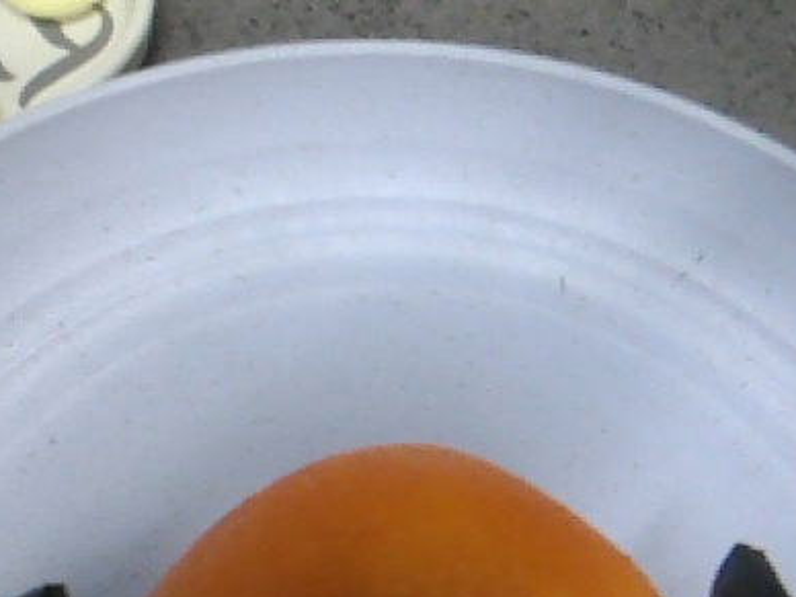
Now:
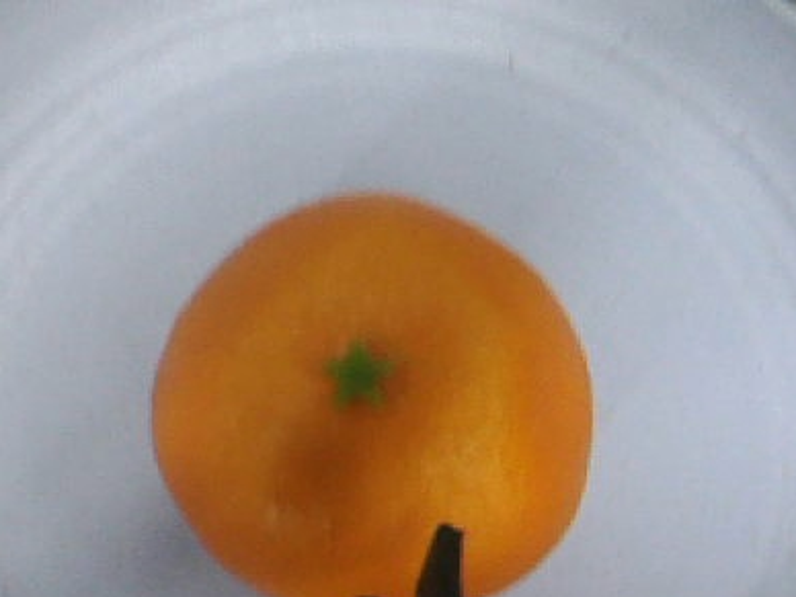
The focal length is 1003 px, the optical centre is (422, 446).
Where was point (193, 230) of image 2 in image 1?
[174, 470]
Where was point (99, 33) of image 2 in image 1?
[76, 236]
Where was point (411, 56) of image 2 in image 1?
[446, 271]
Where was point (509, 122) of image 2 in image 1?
[561, 350]
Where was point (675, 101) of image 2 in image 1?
[761, 336]
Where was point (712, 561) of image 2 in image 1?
out of view
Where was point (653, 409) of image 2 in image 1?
out of view
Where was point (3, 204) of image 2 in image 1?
out of view
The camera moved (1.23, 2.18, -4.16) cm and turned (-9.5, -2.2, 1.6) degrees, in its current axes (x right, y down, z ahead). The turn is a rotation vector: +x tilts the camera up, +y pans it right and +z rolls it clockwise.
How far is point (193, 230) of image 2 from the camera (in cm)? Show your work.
Match in image 1: (174, 470)
Lens distortion: small
Corrected for the turn = (174, 470) rotated by (9.5, 2.2, -1.6) degrees = (211, 310)
Disparity in y = 310 - 230 = 80 px
Pixels from centre = 310 - 446 = -136 px
Depth = (focal length * move down - pixels from centre * move ahead) / disparity = (1003 * 2.18 - (-136) * (-4.16)) / 80 = (2186.54 - 565.76) / 80 = 1620.78 / 80 = 20.3 cm
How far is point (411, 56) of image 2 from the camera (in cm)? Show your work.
Match in image 1: (446, 271)
Lens distortion: small
Corrected for the turn = (446, 271) rotated by (9.5, 2.2, -1.6) degrees = (479, 91)
Disparity in x = 479 - 411 = 68 px
Pixels from centre = 479 - 422 = 57 px
Depth = (focal length * move right - pixels from centre * move ahead) / disparity = (1003 * 1.23 - 57 * (-4.16)) / 68 = (1233.69 - (-237.12)) / 68 = 1470.81 / 68 = 21.6 cm
